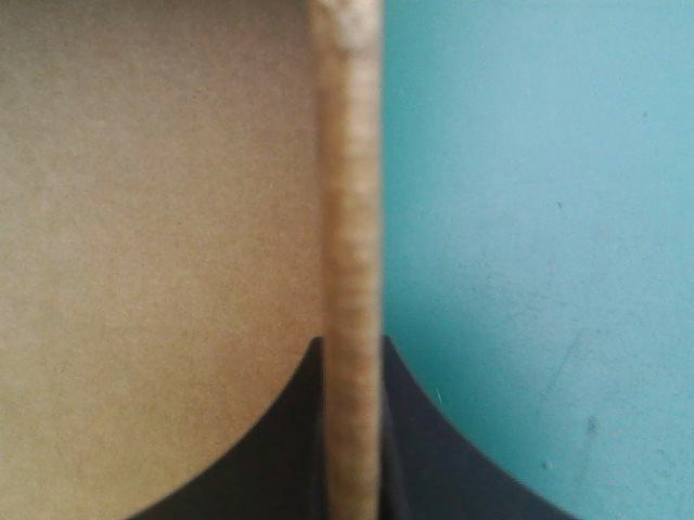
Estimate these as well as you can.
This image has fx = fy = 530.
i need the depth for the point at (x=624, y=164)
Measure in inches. 14.6
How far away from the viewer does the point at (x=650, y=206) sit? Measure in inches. 14.1
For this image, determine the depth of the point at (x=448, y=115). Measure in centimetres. 41.7
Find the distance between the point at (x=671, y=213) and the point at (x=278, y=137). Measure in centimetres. 31.0
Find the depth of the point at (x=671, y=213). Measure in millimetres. 354
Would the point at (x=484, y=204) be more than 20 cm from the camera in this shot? yes
